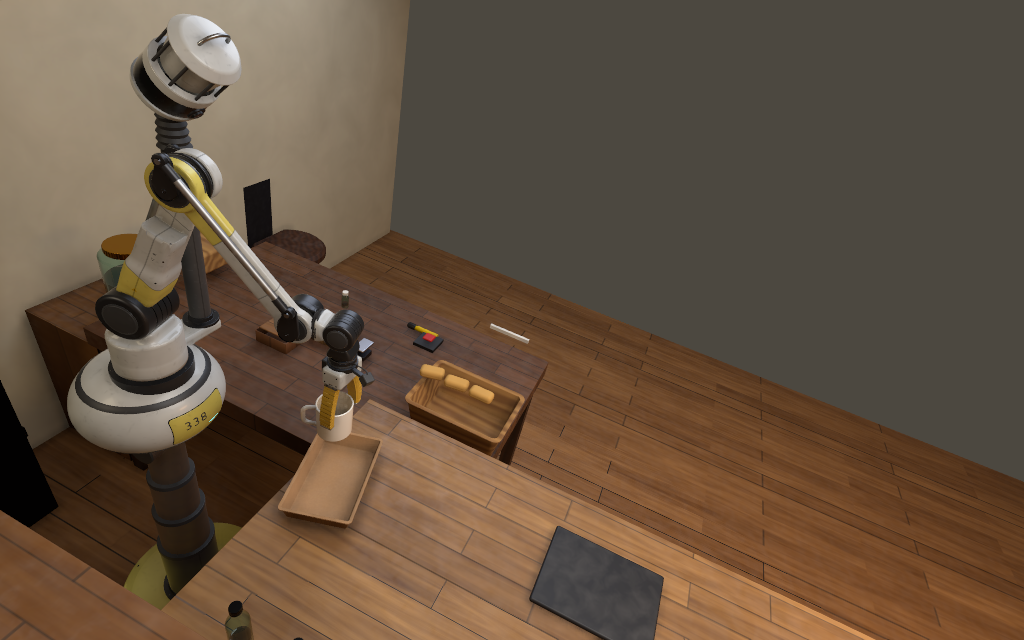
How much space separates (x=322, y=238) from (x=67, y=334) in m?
1.916

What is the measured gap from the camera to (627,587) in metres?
1.398

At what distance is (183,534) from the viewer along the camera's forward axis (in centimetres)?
163.5

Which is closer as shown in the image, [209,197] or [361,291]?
[209,197]

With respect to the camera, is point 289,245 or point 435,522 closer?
point 435,522

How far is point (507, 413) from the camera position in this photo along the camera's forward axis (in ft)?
6.662

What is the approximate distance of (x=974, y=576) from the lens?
299.9cm

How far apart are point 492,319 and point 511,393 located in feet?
6.780

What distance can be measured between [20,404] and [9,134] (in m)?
1.160

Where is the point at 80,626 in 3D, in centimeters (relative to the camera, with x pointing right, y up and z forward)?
(-56.4, -40.0, 68.9)

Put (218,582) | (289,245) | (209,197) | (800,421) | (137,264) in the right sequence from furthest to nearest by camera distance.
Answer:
(800,421) → (289,245) → (218,582) → (137,264) → (209,197)

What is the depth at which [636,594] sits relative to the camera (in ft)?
4.553

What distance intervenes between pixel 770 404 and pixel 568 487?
192.2cm

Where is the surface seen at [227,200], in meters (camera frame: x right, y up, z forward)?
(-1.576, 0.662, 2.920)

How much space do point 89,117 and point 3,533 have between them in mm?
1997

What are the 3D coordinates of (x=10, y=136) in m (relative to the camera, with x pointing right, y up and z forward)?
(-1.799, 0.658, 1.891)

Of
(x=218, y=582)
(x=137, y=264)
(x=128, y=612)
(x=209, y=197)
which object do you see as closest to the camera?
(x=128, y=612)

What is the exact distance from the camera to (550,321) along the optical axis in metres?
4.182

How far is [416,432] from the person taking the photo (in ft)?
5.546

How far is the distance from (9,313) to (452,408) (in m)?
1.823

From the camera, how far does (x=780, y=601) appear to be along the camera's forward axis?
1.478m

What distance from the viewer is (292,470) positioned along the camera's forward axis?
262.2 centimetres

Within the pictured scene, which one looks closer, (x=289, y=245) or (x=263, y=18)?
(x=263, y=18)
